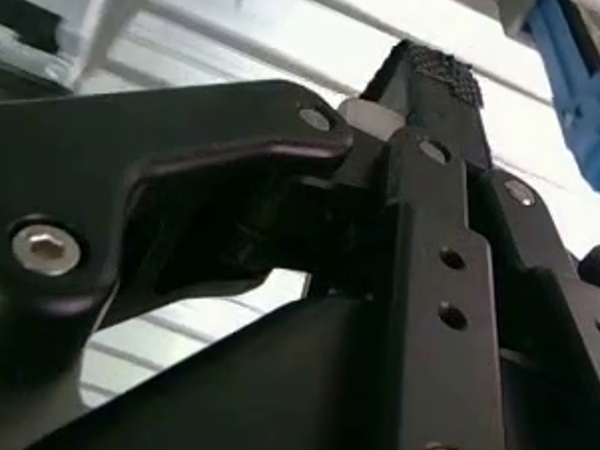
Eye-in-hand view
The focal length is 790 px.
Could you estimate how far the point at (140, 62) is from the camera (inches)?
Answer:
Approximately 15.4in
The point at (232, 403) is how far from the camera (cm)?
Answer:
Approximately 7.4cm
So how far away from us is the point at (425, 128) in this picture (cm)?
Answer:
Approximately 13.0cm
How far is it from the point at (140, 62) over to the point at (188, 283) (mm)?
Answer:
Approximately 305mm
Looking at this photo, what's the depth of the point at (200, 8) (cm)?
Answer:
Approximately 37.0cm
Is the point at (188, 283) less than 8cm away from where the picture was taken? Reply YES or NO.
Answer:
NO
